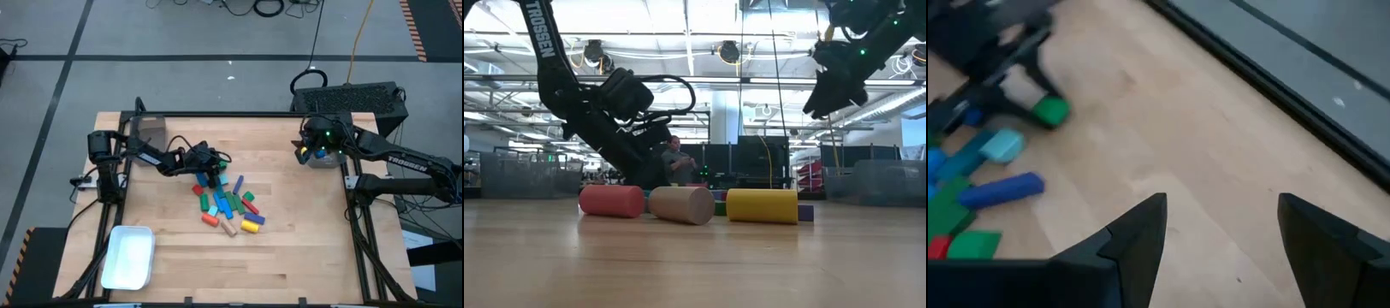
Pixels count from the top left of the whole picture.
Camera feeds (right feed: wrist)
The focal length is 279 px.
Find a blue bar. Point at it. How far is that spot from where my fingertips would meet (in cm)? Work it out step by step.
Where the fingertips would meet: at (1223, 203), depth ≈ 10.9 cm
Blue bar: at (1002, 190), depth ≈ 28.1 cm
Forward = object depth − fingertip depth = 28.1 − 10.9 = 17.2 cm
Right of the fingertips ≈ -21.0 cm
Down from the fingertips ≈ 1.6 cm
Total distance = √(forward² + right² + down²) = √(17.2² + (-21.0)² + 1.6²) = 27.2 cm
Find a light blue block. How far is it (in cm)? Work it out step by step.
Location: (1003, 146)
Opposite edges: (993, 136), (1014, 157)
Apparent size = √((1014 − 993)² + (157 − 136)²) = 30 px
Actual size ≈ 3.4 cm
Depth = focal length × actual size ÷ apparent size = 279 × 3.4 ÷ 30 = 31.6 cm
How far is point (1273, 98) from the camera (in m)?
0.352
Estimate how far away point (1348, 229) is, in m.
0.073
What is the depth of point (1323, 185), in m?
0.297
